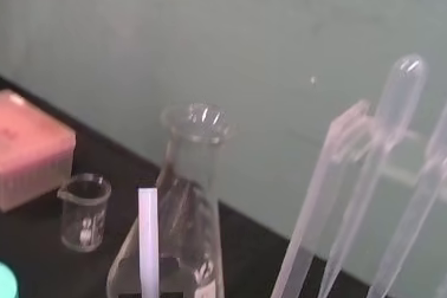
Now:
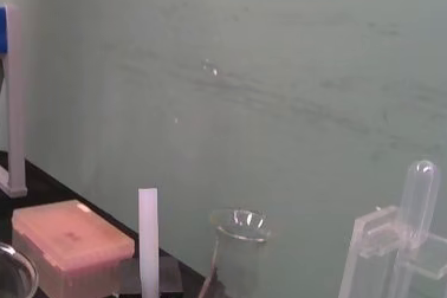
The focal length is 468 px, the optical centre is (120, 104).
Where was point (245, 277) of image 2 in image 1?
[200, 177]
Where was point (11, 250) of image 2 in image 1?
out of view
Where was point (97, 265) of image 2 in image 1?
[37, 162]
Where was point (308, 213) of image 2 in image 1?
[243, 85]
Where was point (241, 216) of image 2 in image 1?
[196, 113]
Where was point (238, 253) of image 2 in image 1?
[194, 154]
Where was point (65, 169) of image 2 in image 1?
out of view
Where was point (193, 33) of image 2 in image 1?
out of view
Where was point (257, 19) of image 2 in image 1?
out of view
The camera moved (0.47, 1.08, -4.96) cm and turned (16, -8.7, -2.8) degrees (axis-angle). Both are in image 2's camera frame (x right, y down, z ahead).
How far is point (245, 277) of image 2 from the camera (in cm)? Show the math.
In image 1: (200, 177)
Lens distortion: small
With the camera's turn undone = (200, 177) rotated by (-16, 8.7, 2.8) degrees = (280, 334)
Parallax in y = 334 - 277 = 57 px
Pixels from centre = 334 - 104 = 230 px
Depth = (focal length × move down - pixels from centre × move ahead) / parallax = (468 × 1.08 - 230 × (-4.96)) / 57 = (505.44 - (-1140.8)) / 57 = 1646.24 / 57 = 28.9 cm
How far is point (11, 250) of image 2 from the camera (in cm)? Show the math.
In image 1: out of view, so can't triangulate
Estimated depth ≈ 30.3 cm
